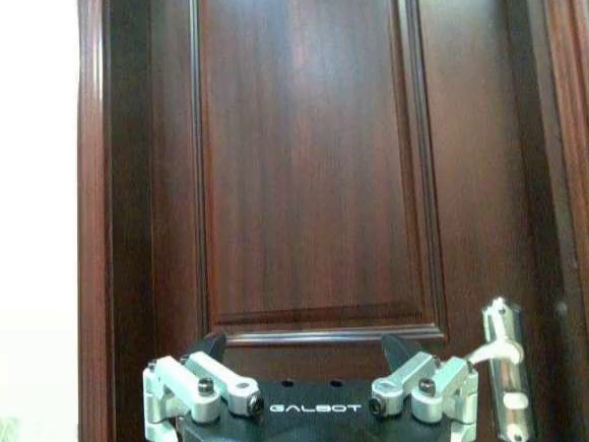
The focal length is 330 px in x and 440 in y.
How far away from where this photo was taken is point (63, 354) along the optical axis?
63.0cm

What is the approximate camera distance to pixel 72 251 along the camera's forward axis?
64.8 centimetres

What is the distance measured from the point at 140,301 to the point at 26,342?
26.9cm

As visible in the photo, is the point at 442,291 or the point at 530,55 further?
the point at 442,291

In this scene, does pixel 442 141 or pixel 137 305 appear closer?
pixel 442 141

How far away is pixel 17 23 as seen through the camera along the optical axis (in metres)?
0.801

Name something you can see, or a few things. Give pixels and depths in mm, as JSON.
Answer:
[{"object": "silver door handle", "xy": [503, 371], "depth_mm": 412}]

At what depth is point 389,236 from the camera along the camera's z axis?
509 millimetres

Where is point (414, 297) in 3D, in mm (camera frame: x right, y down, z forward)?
(178, 84, 489)

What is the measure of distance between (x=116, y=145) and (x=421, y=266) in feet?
1.901

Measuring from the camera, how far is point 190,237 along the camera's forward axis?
0.659 m

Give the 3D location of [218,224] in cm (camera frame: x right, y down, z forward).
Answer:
(-14.6, 0.4, 63.5)

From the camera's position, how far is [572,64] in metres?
0.339

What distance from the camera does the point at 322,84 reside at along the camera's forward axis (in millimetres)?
569

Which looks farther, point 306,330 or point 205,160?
point 205,160

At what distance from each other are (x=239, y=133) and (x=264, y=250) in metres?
0.176

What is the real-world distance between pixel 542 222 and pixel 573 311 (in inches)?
3.40

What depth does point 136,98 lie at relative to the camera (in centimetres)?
69.3
